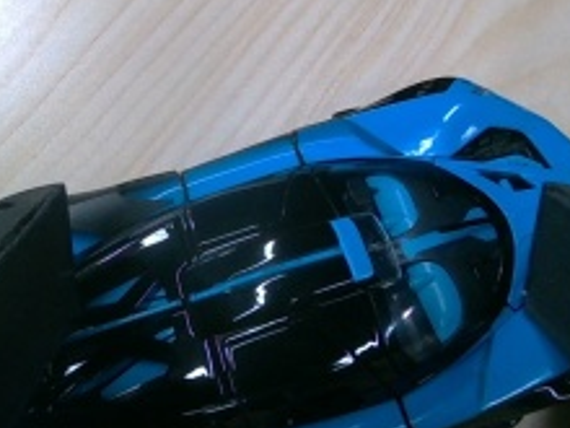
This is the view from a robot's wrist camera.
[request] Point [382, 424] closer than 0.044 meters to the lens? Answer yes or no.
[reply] no
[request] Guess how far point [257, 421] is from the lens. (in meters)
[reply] 0.094 meters
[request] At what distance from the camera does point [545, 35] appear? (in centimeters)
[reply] 15.6 centimeters
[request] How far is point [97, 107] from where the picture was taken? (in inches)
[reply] 5.8 inches
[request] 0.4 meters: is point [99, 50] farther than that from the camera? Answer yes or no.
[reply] no
